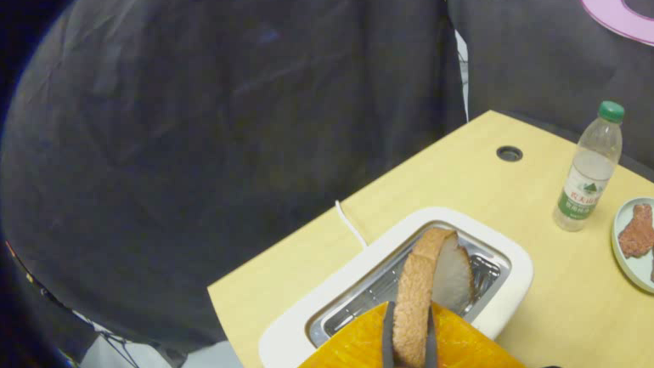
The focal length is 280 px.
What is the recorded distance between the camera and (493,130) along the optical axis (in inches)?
21.69

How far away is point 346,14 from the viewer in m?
0.545

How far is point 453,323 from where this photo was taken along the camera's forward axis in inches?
3.94

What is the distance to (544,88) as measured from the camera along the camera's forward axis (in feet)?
1.599

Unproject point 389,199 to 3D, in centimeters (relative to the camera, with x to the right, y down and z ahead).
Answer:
(11.1, 3.1, 48.8)

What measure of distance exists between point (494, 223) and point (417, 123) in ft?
1.672

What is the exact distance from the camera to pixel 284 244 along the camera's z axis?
0.476m

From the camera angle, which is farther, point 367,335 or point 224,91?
point 224,91

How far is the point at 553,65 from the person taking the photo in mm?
428

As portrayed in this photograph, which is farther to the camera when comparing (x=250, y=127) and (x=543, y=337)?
(x=250, y=127)

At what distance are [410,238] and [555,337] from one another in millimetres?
256

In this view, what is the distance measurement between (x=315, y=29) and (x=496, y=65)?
0.480 meters

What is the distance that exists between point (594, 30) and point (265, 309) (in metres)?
0.860

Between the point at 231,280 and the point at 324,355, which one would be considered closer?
the point at 324,355

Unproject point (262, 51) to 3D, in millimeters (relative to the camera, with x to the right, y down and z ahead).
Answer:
(-163, -324, 539)

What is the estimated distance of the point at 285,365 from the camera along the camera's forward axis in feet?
0.495

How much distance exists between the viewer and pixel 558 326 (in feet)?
0.683

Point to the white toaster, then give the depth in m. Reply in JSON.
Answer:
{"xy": [516, 272], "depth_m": 0.148}

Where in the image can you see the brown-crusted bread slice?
(419, 287)
